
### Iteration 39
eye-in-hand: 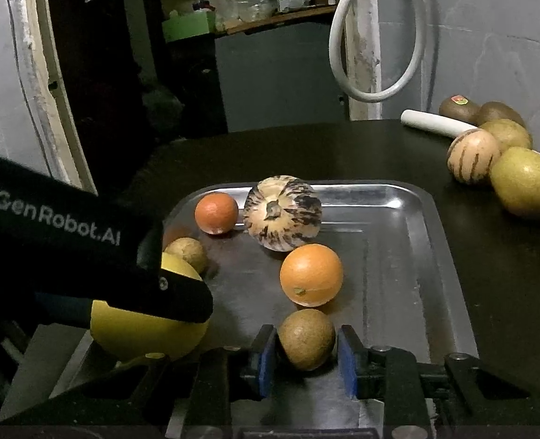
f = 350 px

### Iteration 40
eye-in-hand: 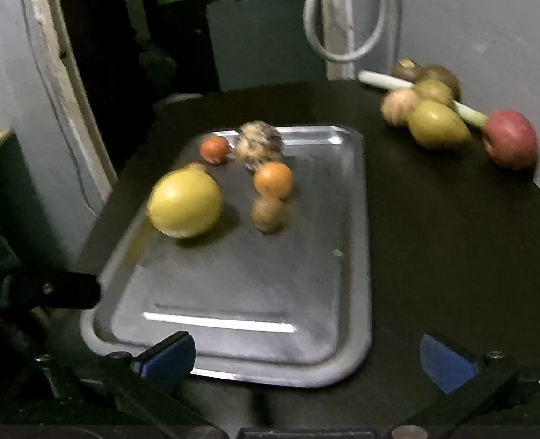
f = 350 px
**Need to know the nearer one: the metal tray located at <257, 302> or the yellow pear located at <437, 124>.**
The metal tray

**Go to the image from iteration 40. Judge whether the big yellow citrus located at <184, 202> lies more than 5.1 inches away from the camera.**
Yes

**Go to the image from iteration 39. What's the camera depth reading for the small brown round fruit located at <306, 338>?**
Approx. 5.7 inches

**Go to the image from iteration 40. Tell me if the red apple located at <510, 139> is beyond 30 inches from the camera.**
No

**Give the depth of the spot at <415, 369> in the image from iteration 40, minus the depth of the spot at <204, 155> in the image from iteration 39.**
-9.7 inches

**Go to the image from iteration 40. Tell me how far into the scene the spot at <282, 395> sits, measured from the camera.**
Approx. 7.4 inches

